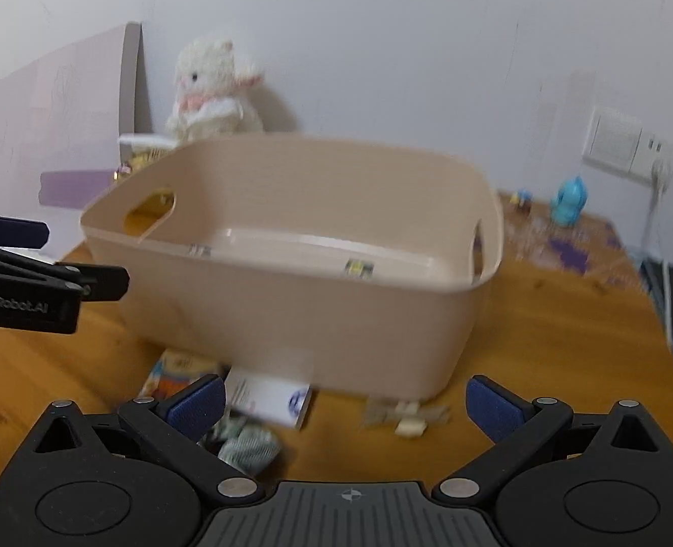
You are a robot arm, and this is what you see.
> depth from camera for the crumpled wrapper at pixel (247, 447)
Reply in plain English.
The estimated depth of the crumpled wrapper at pixel (247, 447) from the camera is 7.4 inches.
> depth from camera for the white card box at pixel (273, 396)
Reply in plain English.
The estimated depth of the white card box at pixel (273, 396) from the camera is 9.6 inches.
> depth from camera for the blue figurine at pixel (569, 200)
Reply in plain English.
The estimated depth of the blue figurine at pixel (569, 200) from the camera is 17.6 inches.
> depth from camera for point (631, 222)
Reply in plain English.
The estimated depth of point (631, 222) from the camera is 19.1 inches.
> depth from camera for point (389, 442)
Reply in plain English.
The estimated depth of point (389, 442) from the camera is 9.0 inches.
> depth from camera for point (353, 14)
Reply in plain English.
The estimated depth of point (353, 14) from the camera is 17.9 inches.
